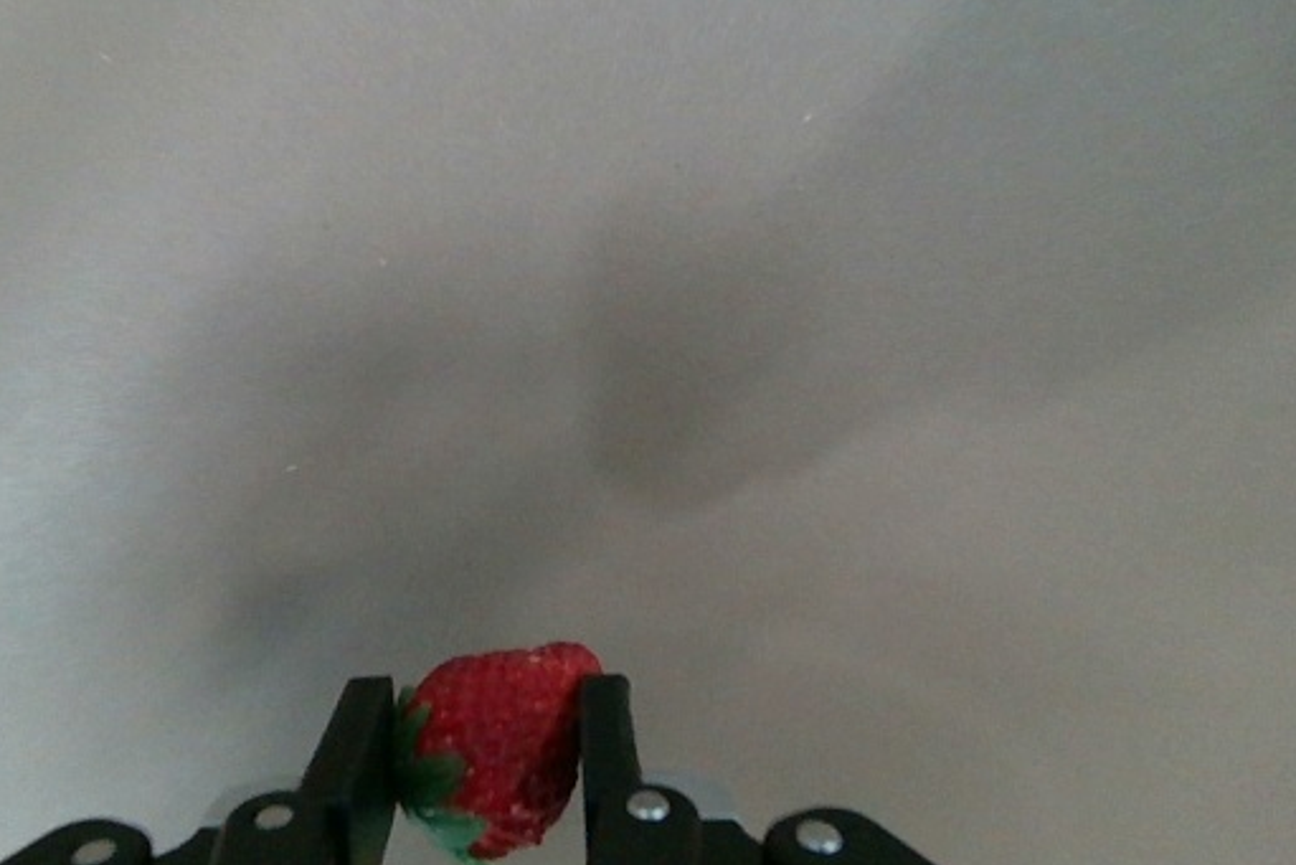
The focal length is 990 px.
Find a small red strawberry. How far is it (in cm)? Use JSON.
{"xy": [498, 752], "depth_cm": 14.3}
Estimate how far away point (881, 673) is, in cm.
24.0
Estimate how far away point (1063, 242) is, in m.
0.203
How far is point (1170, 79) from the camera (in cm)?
19.1
